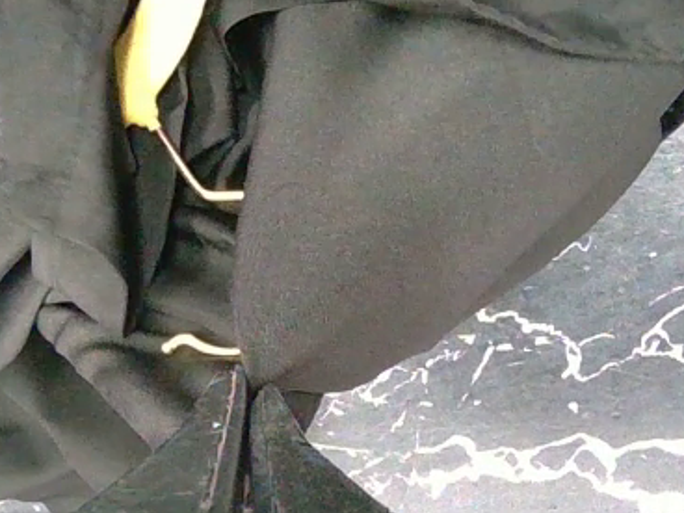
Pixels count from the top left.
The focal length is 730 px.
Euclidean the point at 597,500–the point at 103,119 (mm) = 261
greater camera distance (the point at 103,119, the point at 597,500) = point at 597,500
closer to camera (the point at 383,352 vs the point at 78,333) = point at 383,352
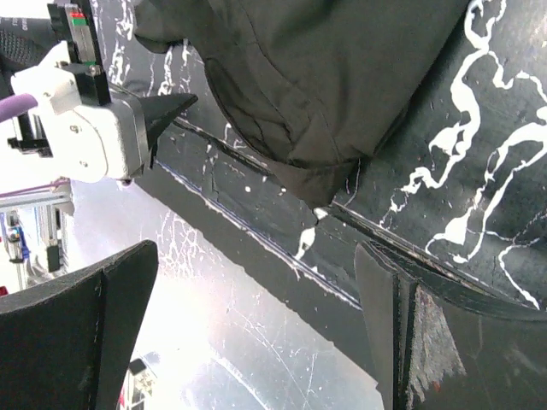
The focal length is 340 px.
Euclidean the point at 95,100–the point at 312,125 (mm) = 136
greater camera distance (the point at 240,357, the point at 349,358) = point at 240,357
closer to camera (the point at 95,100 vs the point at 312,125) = point at 95,100
